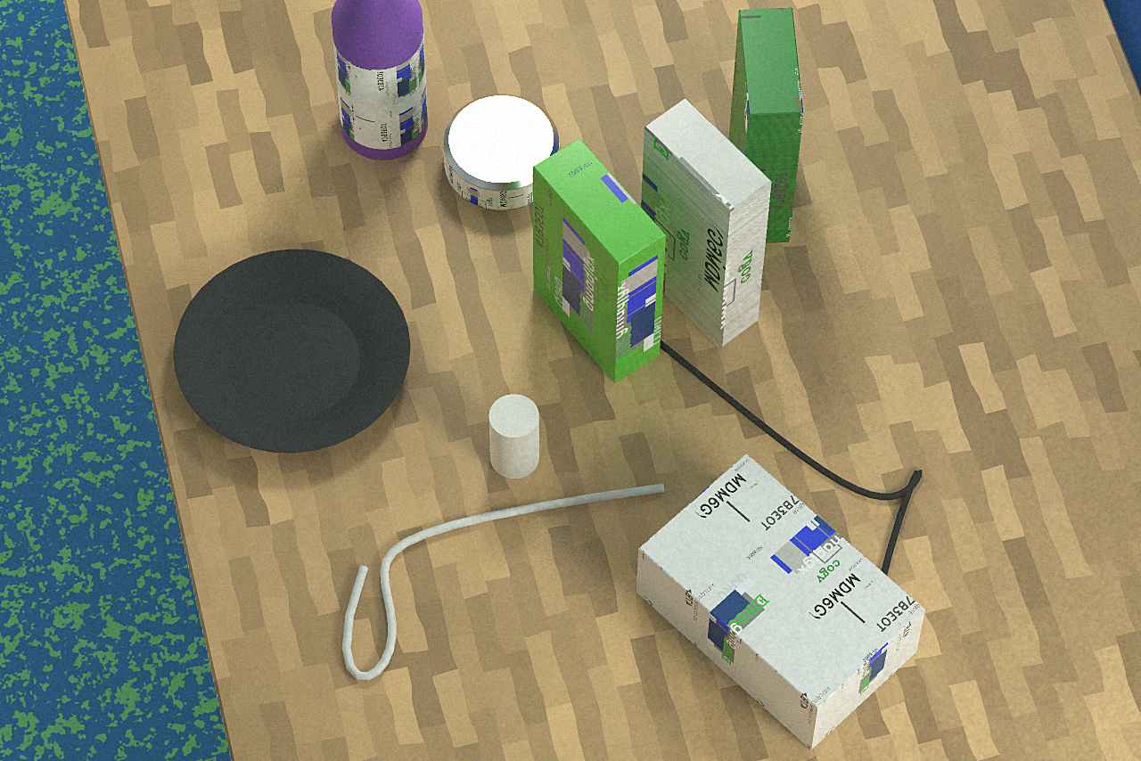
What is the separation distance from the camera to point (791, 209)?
2.619 m

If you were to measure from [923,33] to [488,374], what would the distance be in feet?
1.456

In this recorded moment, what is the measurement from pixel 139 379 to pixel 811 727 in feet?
3.590

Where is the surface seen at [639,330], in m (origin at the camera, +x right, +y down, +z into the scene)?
(0.049, -0.035, 2.556)

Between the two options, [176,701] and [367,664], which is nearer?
[367,664]

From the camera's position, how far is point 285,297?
2625 millimetres

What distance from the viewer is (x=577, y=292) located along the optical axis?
2.559 meters

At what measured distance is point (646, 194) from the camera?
255.2 cm

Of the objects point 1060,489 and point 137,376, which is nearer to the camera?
point 1060,489

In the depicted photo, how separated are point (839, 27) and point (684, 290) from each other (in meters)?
0.284

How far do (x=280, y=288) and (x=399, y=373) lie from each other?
0.385ft

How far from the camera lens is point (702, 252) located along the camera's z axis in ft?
8.305

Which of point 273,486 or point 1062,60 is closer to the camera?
point 273,486

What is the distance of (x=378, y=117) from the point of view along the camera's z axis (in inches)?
104.02

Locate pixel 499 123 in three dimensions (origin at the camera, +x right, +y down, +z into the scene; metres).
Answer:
(-0.052, -0.189, 2.667)

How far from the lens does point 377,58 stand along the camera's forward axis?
8.457 ft

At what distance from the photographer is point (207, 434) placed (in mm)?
2575
